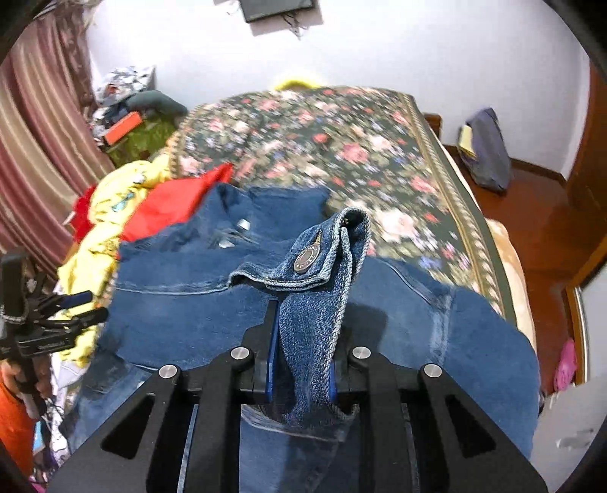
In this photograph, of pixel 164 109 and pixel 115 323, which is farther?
pixel 164 109

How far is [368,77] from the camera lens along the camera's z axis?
101.1 cm

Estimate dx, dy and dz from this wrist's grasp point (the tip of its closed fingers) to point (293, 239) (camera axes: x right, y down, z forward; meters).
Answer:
(-0.004, -0.050, 0.134)

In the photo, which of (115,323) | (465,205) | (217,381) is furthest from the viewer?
(465,205)

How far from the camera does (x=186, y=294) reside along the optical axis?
0.252 m

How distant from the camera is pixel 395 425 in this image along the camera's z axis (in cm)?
4.3

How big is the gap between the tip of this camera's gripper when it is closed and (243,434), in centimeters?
12.1

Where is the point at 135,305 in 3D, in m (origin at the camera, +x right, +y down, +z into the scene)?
(-0.230, 0.077, 0.270)

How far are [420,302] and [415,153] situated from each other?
1.225 feet

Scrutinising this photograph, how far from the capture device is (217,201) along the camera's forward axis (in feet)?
1.076

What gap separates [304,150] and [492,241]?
15.06 inches

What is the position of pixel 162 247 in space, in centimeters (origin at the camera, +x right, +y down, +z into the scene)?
(-23.1, -0.6, 35.6)

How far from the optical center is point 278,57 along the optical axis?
1.015 meters

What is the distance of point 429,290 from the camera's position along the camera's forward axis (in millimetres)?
203

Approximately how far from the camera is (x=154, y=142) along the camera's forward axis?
1.304 meters

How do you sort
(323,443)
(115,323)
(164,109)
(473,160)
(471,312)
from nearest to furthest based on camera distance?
(323,443), (471,312), (115,323), (473,160), (164,109)

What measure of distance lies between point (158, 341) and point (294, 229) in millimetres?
204

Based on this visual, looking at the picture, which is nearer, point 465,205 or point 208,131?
point 465,205

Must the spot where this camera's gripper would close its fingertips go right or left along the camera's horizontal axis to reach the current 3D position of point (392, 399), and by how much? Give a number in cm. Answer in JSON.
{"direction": "right", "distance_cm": 2.6}

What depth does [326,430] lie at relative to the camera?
0.452 ft

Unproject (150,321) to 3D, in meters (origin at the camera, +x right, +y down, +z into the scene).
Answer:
(-0.177, 0.085, 0.236)

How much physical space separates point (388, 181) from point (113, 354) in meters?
0.505

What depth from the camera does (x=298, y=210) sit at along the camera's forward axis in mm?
274

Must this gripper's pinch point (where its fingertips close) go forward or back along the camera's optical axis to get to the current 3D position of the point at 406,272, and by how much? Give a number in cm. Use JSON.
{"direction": "forward", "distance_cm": 9.2}

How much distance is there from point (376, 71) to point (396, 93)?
25.89 inches

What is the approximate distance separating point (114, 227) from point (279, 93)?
62.9 centimetres

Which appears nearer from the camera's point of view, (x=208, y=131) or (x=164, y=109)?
(x=208, y=131)
